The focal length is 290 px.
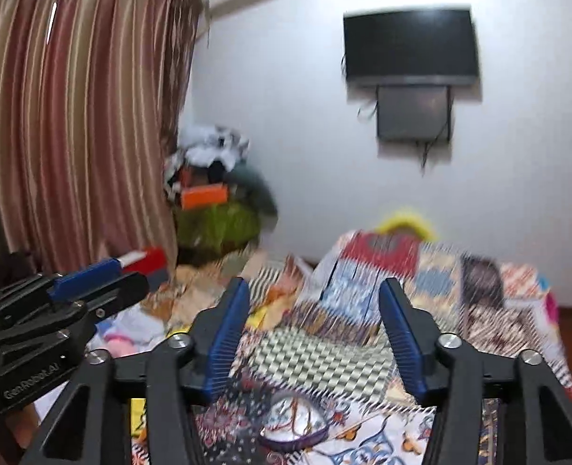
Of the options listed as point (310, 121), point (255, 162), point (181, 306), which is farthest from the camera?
point (255, 162)

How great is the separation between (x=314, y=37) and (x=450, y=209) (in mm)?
1299

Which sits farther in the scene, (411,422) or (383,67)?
(383,67)

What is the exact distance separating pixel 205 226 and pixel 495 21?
6.776ft

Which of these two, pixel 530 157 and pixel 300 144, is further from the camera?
pixel 300 144

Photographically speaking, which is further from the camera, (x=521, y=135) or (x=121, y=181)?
(x=121, y=181)

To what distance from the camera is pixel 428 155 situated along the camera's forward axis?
1.37m

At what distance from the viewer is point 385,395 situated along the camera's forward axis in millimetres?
387

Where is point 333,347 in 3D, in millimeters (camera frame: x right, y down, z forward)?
(88, 224, 531)

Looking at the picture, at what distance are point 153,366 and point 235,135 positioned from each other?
6.016 ft

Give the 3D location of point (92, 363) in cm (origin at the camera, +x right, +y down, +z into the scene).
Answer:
(-5.9, 4.0, 6.8)

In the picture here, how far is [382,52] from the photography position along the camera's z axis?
1.26 m

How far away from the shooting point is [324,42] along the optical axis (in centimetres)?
146.1

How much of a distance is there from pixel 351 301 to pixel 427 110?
107.0cm

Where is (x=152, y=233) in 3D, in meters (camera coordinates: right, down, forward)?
(-0.913, 0.016, 1.840)

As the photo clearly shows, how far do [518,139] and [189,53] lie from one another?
7.705 ft

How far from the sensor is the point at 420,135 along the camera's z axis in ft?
4.27

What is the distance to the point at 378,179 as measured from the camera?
5.137ft

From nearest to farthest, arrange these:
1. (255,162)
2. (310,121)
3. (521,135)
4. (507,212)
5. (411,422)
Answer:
1. (411,422)
2. (521,135)
3. (507,212)
4. (310,121)
5. (255,162)

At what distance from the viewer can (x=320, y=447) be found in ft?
1.09

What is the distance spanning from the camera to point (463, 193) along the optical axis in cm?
132.7

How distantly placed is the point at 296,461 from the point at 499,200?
4.952 ft

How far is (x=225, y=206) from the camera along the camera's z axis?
5.756 feet
